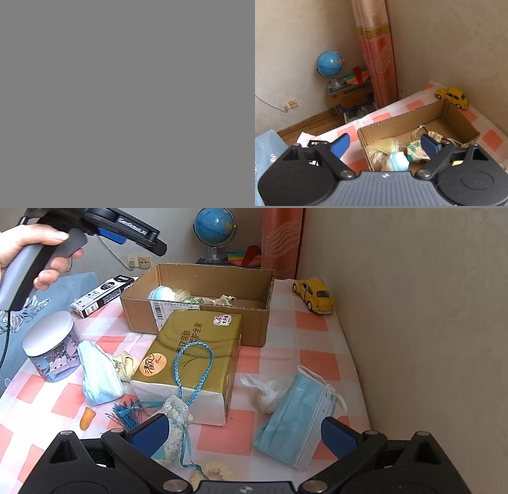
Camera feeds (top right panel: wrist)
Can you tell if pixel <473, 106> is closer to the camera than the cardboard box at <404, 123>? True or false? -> false
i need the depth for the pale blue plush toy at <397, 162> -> about 8.5 in
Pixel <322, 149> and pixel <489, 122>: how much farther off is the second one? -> about 8.1 in
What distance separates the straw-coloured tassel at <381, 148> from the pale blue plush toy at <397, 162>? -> about 3.0 in
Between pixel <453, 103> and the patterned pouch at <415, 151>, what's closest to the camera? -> the patterned pouch at <415, 151>
